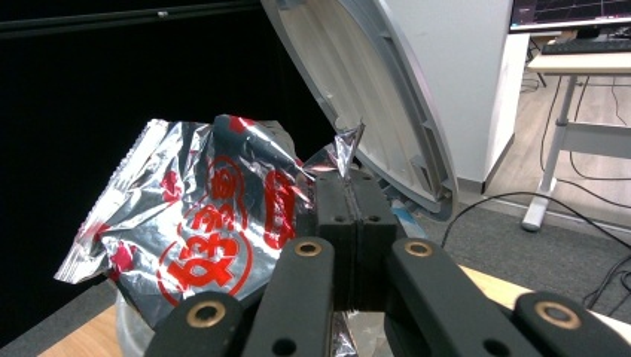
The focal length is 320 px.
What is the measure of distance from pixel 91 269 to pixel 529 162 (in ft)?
7.556

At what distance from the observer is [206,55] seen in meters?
1.190

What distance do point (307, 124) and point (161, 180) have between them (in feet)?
4.664

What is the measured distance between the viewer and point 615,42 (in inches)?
48.30

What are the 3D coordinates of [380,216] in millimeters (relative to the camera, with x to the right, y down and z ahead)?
(17, 10, 83)

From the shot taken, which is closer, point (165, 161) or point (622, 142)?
point (165, 161)

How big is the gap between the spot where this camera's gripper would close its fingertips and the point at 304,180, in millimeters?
15

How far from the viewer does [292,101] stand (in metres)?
1.416

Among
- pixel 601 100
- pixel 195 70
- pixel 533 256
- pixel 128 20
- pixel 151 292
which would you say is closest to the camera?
pixel 151 292

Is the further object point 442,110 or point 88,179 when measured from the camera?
point 442,110

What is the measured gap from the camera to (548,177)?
1592 mm

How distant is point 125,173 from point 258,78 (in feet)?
4.419

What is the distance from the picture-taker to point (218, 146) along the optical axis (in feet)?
0.422

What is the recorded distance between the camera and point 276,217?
109 millimetres

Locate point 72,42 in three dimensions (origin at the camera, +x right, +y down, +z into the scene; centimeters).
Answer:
(-66.1, -37.4, 87.5)

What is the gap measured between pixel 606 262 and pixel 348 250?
1.650 metres

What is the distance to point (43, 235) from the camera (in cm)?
94.5

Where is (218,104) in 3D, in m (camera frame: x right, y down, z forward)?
(-0.383, -0.297, 1.285)

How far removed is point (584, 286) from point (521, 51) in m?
1.211

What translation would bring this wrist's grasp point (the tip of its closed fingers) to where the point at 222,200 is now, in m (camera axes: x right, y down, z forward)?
(-0.042, -0.001, 0.003)

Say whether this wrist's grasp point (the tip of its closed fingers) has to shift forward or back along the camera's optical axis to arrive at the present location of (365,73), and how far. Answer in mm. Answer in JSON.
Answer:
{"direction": "forward", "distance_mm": 81}

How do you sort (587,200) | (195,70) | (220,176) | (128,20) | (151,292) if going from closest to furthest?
(151,292) < (220,176) < (128,20) < (195,70) < (587,200)

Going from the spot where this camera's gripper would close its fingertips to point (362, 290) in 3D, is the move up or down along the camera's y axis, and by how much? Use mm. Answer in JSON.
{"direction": "down", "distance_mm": 21}

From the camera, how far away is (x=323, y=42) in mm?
228

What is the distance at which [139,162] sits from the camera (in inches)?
5.15

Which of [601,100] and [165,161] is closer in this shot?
[165,161]

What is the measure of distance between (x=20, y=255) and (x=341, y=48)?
3.771ft
